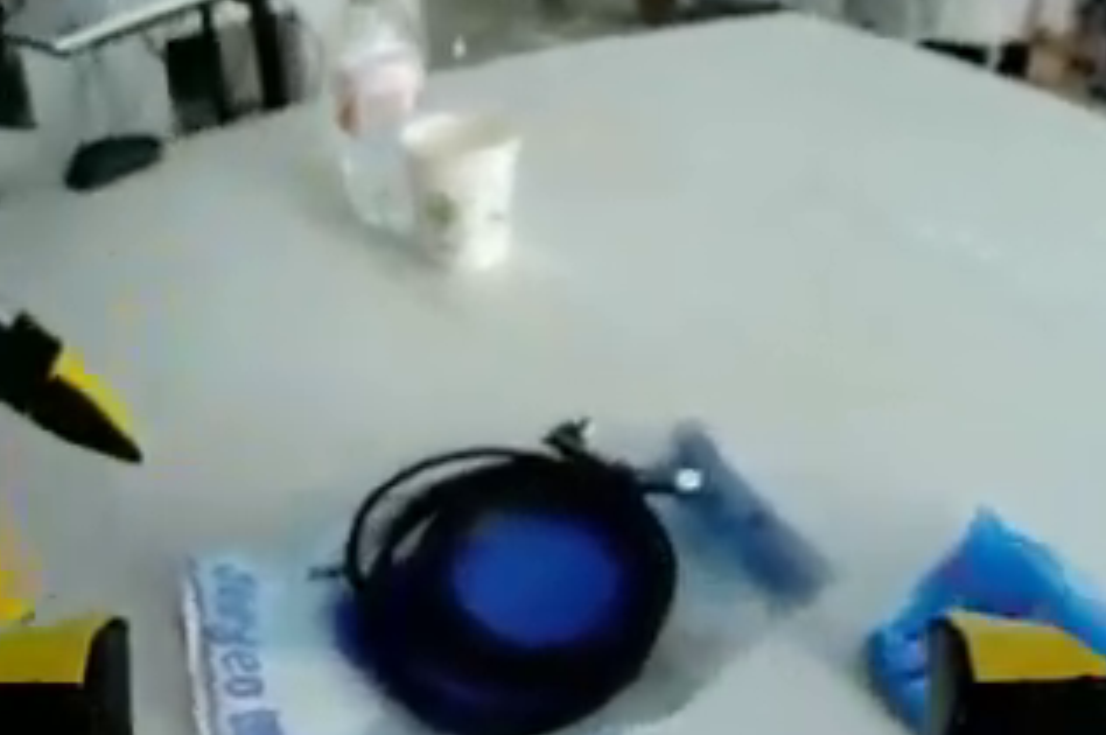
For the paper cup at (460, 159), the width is 0.058 m.
